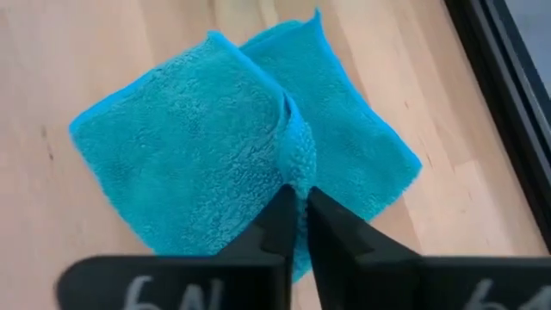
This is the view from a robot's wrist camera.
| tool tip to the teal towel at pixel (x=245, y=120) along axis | 2 inches |
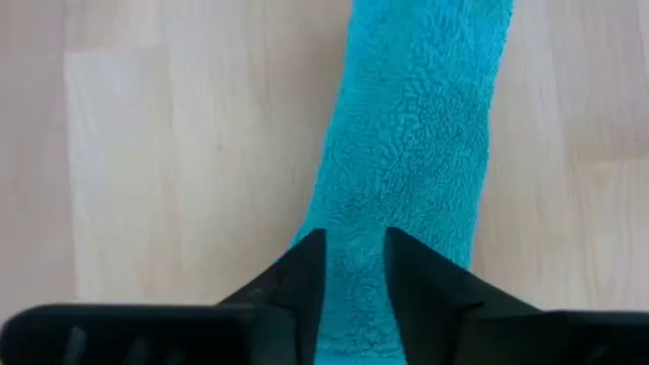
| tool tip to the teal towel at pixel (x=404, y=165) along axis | 1 inch |
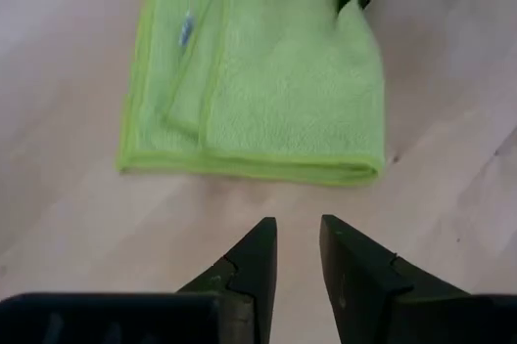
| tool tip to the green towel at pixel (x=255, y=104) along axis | 5 inches |
